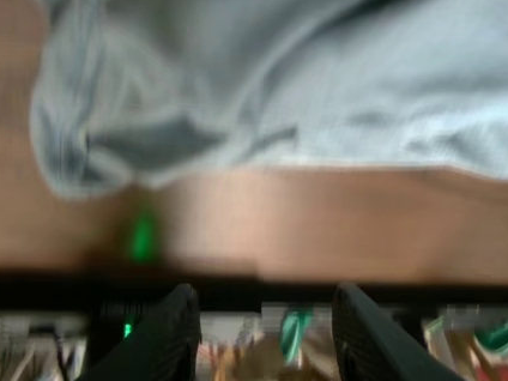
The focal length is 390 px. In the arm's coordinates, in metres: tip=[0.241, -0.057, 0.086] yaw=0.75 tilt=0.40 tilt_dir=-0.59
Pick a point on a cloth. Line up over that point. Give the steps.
Cloth: at (283, 58)
Spot straight below the gripper: (243, 65)
Offset right in the image ≈ 0.017 m
Offset up in the image ≈ 0.003 m
Image right, in the arm's axes = (cos(yaw), sin(yaw)) = (cos(0.75), sin(0.75)) = (0.732, 0.682)
Image up, in the arm's axes = (-sin(yaw), cos(yaw)) = (-0.682, 0.732)
Move = offset right × image right + offset up × image up = 0.017 × (0.732, 0.682) + 0.003 × (-0.682, 0.732) = (0.010, 0.014) m
New position = tip + move = (0.241, -0.057) + (0.010, 0.014) = (0.251, -0.043) m
Distance to move = √(0.010² + 0.014²) = 0.017 m
Already lined up (within 0.02 m)? 0.017 < 0.02, so yes
